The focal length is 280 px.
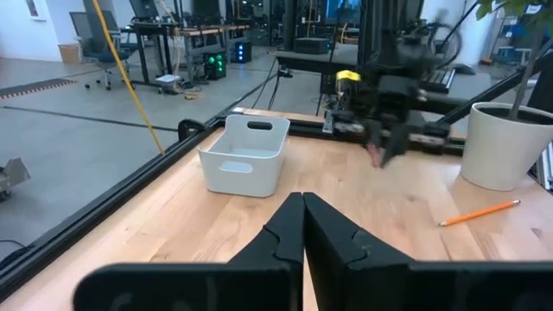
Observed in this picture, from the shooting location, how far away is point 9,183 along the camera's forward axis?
1821 mm

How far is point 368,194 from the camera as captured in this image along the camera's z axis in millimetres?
503

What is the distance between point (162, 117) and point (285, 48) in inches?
97.26

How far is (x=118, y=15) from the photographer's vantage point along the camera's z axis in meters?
4.57

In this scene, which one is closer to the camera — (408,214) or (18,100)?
(408,214)

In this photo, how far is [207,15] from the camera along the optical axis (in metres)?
4.80

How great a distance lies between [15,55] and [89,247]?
22.796 ft

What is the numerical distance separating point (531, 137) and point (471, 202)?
0.14 m

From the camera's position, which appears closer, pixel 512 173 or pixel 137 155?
pixel 512 173

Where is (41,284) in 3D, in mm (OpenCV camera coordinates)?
(-273, 146, 319)

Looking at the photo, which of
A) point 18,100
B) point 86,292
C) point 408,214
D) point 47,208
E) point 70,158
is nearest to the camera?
point 86,292

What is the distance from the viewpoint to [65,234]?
1.210 ft

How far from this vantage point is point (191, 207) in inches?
17.91

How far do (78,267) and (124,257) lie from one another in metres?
0.05

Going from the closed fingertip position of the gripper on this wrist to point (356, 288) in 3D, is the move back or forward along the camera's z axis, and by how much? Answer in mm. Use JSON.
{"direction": "back", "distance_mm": 55}

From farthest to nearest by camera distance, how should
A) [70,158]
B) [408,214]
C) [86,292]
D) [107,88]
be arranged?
[107,88]
[70,158]
[408,214]
[86,292]

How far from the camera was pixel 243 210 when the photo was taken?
1.484 feet

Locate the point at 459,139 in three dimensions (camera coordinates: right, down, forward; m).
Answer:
(0.453, -0.046, 0.696)

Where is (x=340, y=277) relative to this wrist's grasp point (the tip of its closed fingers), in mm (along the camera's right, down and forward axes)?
(4, 8, -47)

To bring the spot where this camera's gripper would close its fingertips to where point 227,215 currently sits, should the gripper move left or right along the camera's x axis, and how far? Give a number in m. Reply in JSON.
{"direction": "left", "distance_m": 0.090}

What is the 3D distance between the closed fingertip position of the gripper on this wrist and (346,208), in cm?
37.6

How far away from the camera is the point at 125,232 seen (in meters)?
0.40

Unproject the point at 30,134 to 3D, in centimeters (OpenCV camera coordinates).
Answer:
(-243.5, -23.2, 271.6)

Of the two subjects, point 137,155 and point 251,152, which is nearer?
point 251,152

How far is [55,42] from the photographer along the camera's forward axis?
5.04m

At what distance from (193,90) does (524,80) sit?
13.872ft

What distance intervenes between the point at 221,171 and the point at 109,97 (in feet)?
13.80
